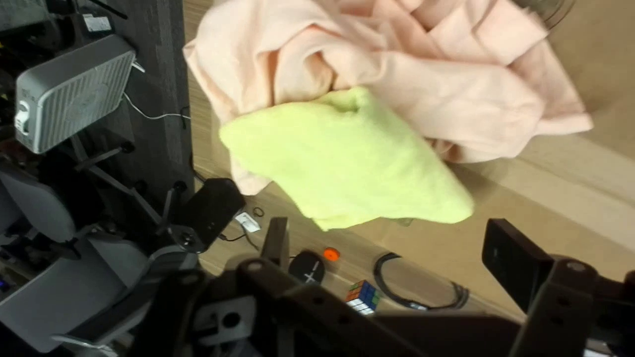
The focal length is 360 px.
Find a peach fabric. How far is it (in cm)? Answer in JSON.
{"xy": [453, 58], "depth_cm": 23.7}
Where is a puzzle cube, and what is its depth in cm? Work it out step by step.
Pixel: (362, 298)
Opposite edges: (350, 288), (376, 305)
Size in pixels = √((376 - 350)² + (305 - 288)²) = 31 px
Real size ≈ 8.0 cm
Distance from the camera = focal length × real size / size in pixels = 360 × 8.0 / 31 = 92.9 cm
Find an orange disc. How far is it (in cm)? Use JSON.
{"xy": [331, 254], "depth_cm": 92.2}
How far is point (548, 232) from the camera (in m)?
0.324
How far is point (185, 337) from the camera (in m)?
0.084
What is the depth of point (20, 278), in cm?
279.2
